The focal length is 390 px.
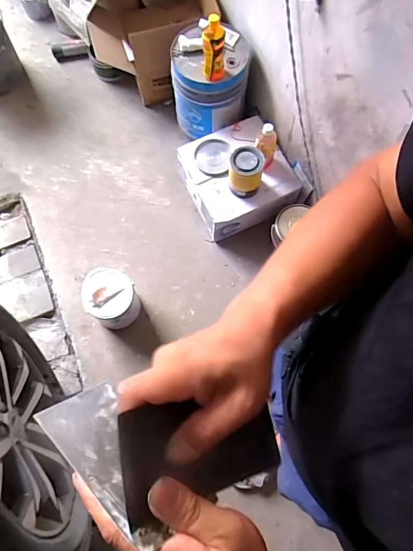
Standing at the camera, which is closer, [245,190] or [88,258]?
[245,190]

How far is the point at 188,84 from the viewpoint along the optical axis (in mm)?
1309

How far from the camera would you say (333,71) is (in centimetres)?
100.4

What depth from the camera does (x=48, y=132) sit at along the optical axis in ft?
5.447

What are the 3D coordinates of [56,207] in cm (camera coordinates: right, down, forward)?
(-58.3, -26.7, 151.5)

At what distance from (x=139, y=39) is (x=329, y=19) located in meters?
0.737

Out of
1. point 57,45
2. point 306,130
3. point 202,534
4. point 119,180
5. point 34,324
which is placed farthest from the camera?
point 57,45

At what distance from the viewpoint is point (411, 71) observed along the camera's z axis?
772 millimetres

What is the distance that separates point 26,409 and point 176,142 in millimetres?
1135

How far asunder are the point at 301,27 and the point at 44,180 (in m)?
1.094

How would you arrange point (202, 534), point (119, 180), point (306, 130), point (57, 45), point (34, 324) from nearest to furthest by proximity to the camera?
point (202, 534), point (306, 130), point (34, 324), point (119, 180), point (57, 45)

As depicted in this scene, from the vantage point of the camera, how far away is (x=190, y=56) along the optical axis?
1.332 m

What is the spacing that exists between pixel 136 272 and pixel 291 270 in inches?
44.39

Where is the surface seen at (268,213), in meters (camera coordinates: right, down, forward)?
(0.221, -0.221, 1.381)

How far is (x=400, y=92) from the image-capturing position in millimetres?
817

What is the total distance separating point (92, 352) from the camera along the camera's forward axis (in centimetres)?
132.0

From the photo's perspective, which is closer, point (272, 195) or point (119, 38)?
point (272, 195)

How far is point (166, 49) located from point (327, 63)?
681mm

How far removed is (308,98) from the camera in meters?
1.153

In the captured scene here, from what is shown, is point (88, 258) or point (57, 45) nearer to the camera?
point (88, 258)

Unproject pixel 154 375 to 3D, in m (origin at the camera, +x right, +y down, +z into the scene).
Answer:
(-0.032, 0.061, 0.235)

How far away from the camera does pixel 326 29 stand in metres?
0.957

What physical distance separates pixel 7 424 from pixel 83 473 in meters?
0.793
